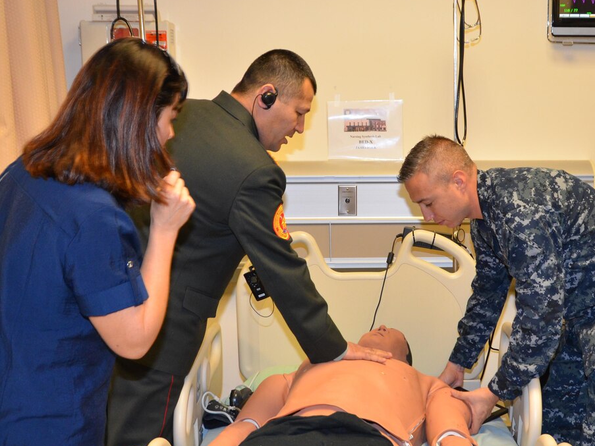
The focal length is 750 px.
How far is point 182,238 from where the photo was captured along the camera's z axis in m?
2.37

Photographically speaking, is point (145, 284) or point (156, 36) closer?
point (145, 284)

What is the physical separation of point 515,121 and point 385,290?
123cm

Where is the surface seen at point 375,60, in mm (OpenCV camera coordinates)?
(395, -810, 3760)

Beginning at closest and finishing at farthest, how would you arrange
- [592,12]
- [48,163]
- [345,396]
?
[48,163] < [345,396] < [592,12]

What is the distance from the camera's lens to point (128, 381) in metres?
2.36

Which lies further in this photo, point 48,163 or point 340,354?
point 340,354

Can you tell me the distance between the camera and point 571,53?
12.0 feet

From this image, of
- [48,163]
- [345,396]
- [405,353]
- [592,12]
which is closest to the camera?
[48,163]

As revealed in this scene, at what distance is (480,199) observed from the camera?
2.38 metres

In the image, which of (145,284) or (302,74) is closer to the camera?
(145,284)

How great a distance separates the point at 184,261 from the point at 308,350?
1.60ft

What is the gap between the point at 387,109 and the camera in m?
3.77

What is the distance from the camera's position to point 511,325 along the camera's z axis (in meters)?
2.61

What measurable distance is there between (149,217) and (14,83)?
1.43 meters

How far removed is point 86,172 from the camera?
5.27ft

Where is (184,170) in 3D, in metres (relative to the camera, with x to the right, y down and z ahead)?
(-0.34, -0.16, 2.36)

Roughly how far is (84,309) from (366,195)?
2.28m

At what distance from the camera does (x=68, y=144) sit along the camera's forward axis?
164 centimetres

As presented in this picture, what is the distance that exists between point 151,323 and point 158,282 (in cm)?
9

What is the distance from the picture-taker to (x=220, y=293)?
251cm

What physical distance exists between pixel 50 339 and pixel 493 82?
272 cm

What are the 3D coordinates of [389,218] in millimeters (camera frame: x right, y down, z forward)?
(462, -23, 3723)
